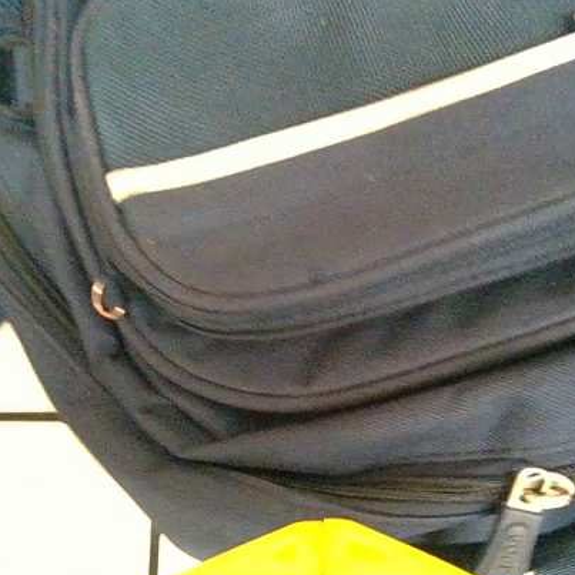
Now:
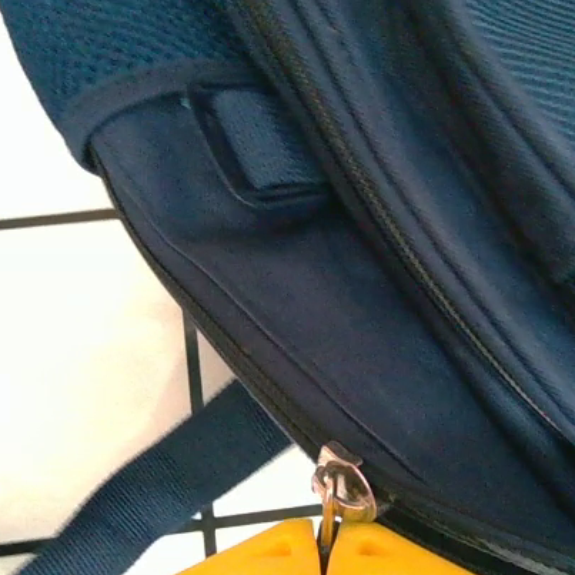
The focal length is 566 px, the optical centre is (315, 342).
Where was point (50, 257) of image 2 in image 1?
hidden
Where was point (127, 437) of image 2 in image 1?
hidden
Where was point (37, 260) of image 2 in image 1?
hidden
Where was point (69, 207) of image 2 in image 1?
hidden
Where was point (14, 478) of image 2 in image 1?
[8, 362]
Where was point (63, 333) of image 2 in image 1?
hidden
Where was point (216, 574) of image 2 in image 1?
on the gripper
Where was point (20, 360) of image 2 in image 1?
hidden
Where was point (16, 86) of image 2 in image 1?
hidden
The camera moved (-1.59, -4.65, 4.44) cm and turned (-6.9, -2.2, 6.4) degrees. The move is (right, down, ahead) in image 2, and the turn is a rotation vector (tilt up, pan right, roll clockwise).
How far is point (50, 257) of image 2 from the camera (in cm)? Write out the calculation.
Match in image 1: hidden, so can't triangulate
Depth by eye ≈ 17.8 cm
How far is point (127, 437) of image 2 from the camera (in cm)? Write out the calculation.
Match in image 1: hidden, so can't triangulate
Depth by eye ≈ 17.1 cm
